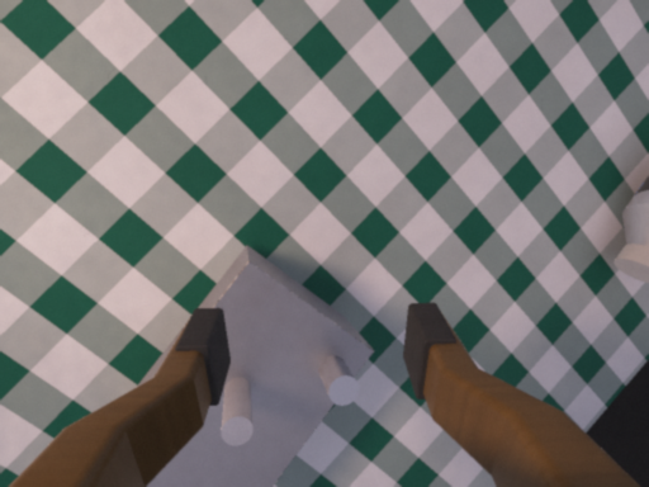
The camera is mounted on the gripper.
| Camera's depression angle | 75° |
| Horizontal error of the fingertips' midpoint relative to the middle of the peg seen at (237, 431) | 54 mm |
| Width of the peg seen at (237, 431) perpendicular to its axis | 12 mm |
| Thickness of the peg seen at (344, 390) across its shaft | 14 mm |
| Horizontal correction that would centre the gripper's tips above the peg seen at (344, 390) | 46 mm |
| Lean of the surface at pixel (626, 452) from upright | 0° |
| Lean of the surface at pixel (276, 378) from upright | 90° |
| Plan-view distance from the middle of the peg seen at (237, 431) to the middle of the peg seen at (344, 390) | 47 mm |
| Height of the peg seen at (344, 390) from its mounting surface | 21 mm |
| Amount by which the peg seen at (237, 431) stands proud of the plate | 32 mm |
